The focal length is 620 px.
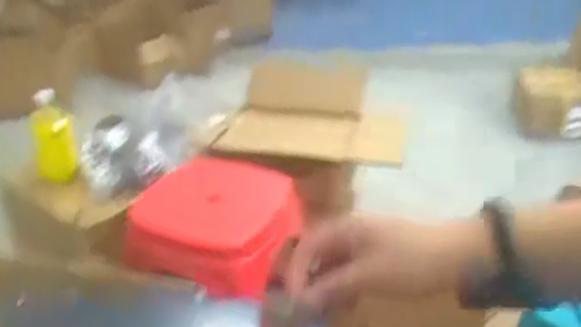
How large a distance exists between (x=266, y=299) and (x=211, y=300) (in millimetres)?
114

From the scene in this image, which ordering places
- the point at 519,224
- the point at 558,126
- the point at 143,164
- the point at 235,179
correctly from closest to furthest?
the point at 519,224 → the point at 235,179 → the point at 143,164 → the point at 558,126

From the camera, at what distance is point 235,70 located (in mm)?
2885

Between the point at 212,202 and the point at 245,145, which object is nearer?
the point at 212,202

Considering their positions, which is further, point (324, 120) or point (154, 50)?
point (154, 50)

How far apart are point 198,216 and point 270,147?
52.8 centimetres

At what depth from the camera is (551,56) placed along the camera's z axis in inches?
84.25

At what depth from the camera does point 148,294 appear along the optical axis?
98.4 centimetres

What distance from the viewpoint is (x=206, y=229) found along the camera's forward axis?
1.22 m

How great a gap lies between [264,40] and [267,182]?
68.44 inches

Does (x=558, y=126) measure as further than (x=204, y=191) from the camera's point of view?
Yes

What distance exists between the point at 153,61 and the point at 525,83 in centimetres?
155.4

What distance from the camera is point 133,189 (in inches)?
52.42

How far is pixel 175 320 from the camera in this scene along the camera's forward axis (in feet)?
3.28

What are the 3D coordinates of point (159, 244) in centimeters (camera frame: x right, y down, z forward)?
(-22.0, 13.6, 104.0)

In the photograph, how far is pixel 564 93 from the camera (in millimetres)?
2085

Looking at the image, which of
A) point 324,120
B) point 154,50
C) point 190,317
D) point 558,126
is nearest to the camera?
point 190,317

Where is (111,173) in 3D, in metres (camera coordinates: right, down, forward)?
(-0.383, 0.021, 1.322)

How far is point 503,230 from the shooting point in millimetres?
427

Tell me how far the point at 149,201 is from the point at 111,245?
11.1 centimetres

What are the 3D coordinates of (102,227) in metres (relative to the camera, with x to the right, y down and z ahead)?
(-0.346, 0.118, 1.134)

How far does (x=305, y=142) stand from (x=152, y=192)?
0.59m

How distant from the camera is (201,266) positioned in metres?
1.06
